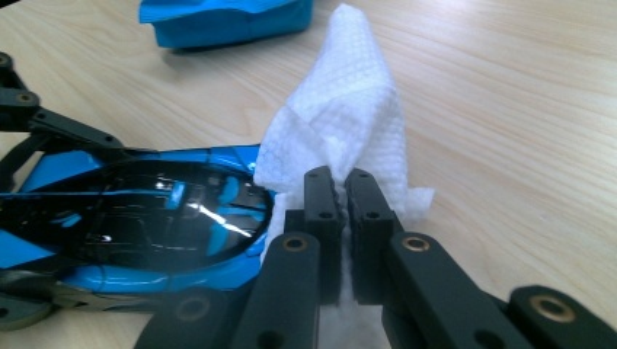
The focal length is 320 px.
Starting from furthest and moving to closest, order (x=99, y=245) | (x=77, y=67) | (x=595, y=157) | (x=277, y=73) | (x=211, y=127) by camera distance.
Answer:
(x=77, y=67)
(x=277, y=73)
(x=211, y=127)
(x=595, y=157)
(x=99, y=245)

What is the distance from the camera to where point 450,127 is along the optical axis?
0.521ft

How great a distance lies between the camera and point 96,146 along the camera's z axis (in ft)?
0.468

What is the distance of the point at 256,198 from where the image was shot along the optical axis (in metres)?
0.102

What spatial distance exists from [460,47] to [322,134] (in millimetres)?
149

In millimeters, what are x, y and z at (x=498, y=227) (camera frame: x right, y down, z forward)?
(75, 21, 124)

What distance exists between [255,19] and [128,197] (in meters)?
0.152

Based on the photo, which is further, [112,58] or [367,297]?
[112,58]

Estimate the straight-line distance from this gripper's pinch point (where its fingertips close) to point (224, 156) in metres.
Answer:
0.047

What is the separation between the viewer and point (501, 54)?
0.190 meters

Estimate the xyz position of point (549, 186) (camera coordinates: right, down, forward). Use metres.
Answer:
(0.101, 0.005, 0.132)

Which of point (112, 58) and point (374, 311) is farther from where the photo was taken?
point (112, 58)

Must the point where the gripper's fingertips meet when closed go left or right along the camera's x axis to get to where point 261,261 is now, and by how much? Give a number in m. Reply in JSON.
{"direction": "left", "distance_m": 0.024}

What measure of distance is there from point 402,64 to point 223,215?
0.147 meters

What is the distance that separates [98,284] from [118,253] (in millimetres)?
12

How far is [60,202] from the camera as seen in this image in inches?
4.58

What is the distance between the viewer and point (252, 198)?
0.341 feet

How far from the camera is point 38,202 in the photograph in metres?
0.118

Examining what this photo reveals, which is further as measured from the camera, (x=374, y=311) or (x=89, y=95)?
(x=89, y=95)

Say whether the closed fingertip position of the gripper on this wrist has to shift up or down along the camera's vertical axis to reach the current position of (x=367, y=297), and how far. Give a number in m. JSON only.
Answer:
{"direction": "down", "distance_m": 0.022}

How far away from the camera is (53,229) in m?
0.112

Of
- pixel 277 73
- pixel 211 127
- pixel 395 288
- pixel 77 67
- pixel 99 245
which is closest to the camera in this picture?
pixel 395 288

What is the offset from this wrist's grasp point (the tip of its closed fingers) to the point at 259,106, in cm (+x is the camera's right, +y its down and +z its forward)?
(-3.7, -4.6, 7.4)

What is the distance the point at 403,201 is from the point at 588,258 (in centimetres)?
7.4

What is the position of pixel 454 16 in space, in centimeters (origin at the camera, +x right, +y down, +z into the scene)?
(10.4, -11.1, 22.2)

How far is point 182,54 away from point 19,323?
0.188 metres

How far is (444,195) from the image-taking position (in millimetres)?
135
